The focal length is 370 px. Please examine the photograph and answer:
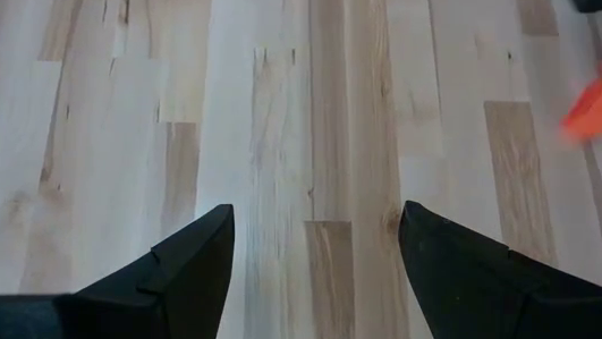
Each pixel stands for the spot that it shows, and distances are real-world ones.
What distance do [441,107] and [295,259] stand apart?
19.4 centimetres

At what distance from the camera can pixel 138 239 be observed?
11.48 inches

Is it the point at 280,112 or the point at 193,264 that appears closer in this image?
the point at 193,264

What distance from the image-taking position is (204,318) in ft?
0.260

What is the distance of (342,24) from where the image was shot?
359 millimetres

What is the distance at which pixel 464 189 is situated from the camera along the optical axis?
330mm

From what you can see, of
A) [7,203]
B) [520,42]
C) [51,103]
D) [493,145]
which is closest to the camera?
[7,203]

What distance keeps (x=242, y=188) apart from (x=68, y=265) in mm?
150

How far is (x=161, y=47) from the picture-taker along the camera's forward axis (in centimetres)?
33.4

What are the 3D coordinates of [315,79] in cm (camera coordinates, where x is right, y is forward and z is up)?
(1.3, 34.2, 8.4)

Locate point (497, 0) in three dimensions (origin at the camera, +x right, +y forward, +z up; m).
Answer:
(0.203, 0.384, 0.175)

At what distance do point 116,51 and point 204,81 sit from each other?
0.088 meters

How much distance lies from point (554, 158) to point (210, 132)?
31.4 centimetres

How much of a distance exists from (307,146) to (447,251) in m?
0.248

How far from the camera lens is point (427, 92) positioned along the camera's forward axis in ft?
1.149

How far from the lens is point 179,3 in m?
0.347

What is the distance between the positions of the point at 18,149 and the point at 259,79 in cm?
21.6

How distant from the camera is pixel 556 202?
336 mm

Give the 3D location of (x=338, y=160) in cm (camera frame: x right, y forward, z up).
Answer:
(3.2, 32.6, 0.8)

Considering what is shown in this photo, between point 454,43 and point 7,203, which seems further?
point 454,43

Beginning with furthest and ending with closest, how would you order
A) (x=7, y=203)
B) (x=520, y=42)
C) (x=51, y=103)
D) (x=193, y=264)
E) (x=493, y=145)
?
(x=520, y=42) → (x=493, y=145) → (x=51, y=103) → (x=7, y=203) → (x=193, y=264)

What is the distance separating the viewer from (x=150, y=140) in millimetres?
312
